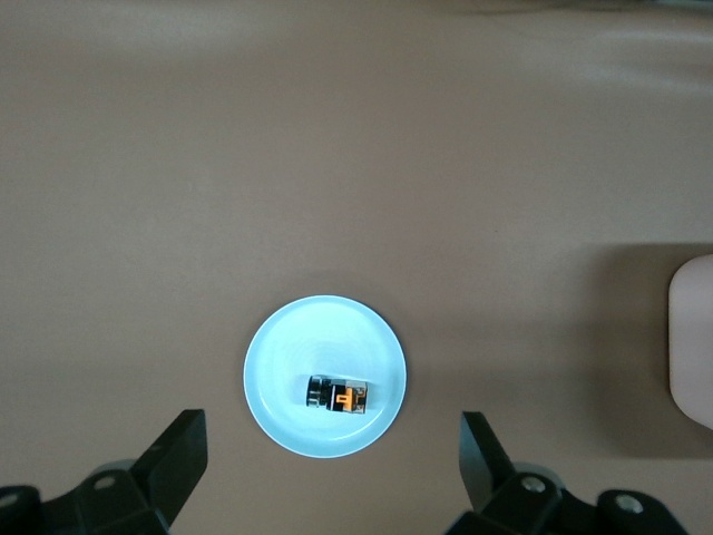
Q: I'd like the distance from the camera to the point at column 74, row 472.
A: 0.505 m
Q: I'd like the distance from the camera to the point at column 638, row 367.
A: 0.514 m
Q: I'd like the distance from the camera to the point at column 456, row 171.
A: 0.515 m
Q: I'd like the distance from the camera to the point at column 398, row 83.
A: 0.516 m
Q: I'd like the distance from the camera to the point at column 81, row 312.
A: 0.508 m
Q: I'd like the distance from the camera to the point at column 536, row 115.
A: 0.517 m
